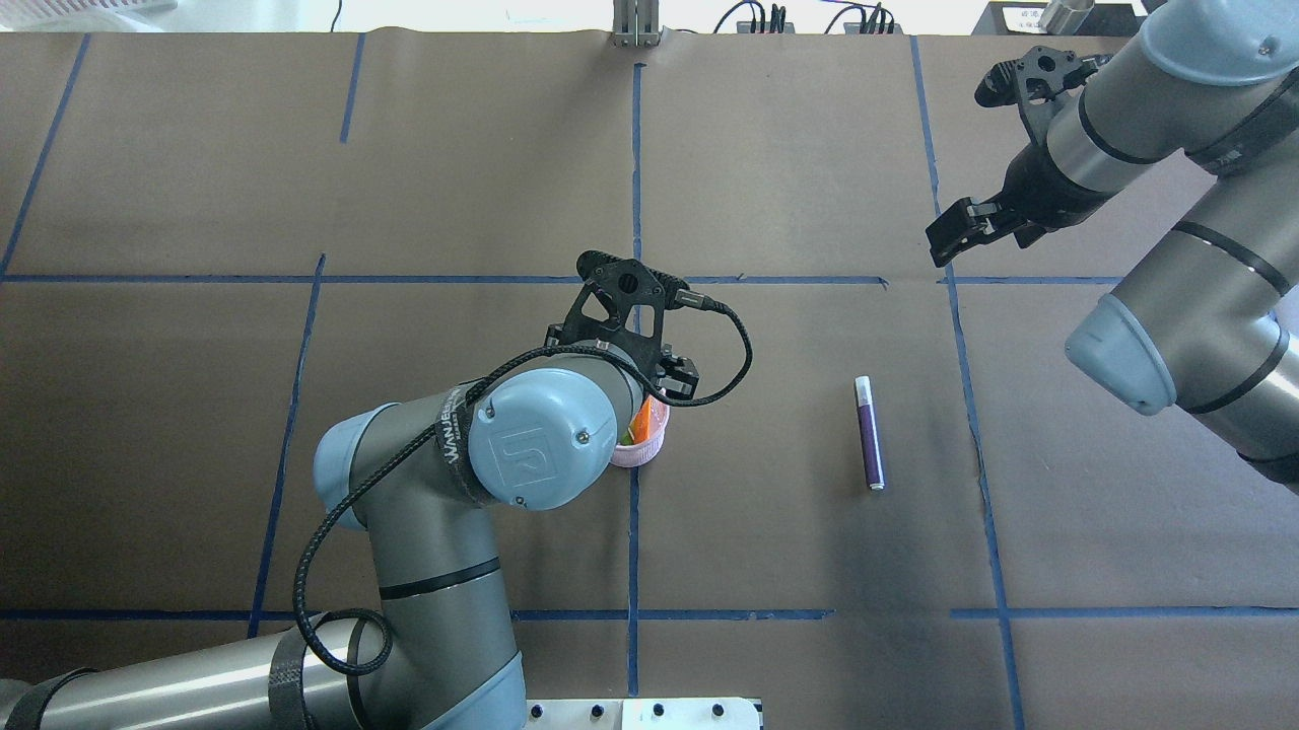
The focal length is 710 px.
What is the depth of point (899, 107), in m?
0.99
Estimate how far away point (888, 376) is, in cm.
85.7
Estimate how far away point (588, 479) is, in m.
0.40
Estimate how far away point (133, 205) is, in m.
0.93
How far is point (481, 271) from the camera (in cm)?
89.9
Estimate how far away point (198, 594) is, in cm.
75.7
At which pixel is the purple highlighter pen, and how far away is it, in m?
(865, 394), 0.837 m
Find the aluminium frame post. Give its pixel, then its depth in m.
(635, 22), 0.992 m
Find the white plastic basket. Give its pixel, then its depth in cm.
(29, 15), 114.0 cm
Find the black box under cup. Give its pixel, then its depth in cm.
(1001, 19), 109.8 cm
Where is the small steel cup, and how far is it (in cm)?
(1058, 16), 107.6 cm
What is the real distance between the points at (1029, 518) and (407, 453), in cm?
68.8
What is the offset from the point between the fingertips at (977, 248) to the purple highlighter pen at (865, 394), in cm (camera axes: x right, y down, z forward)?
-7.3, 15.1, 13.1
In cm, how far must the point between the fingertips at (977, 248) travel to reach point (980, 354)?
20.2
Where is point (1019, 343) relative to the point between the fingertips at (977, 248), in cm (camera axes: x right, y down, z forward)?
12.5, 8.9, 16.2
